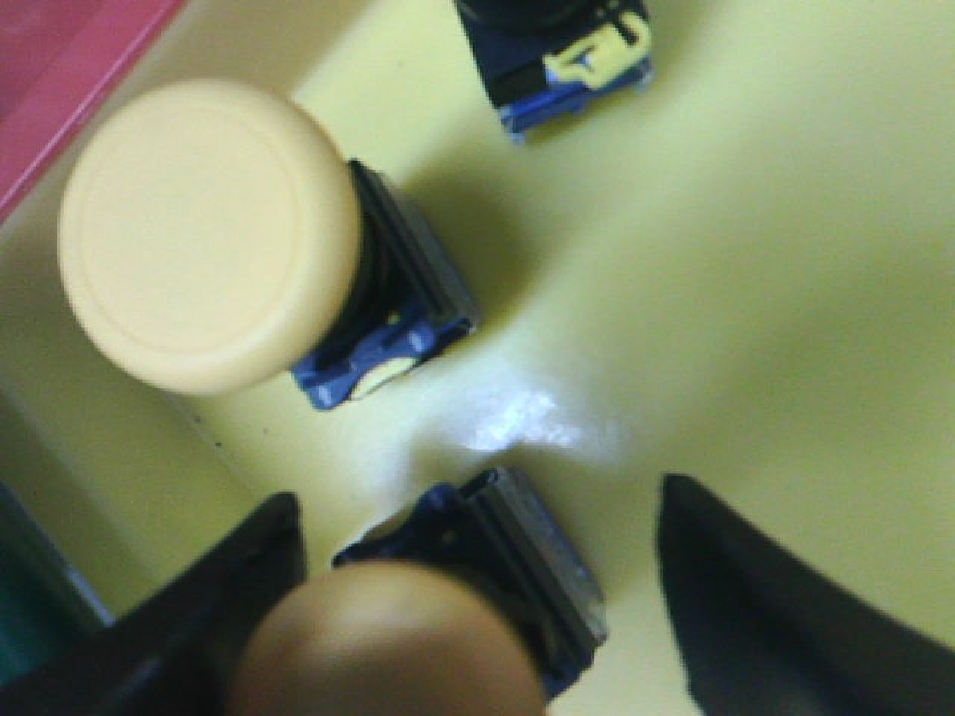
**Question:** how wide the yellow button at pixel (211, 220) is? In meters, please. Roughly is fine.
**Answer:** It's about 0.04 meters across.

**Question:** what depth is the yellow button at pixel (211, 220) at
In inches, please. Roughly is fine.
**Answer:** Depth: 3 inches.

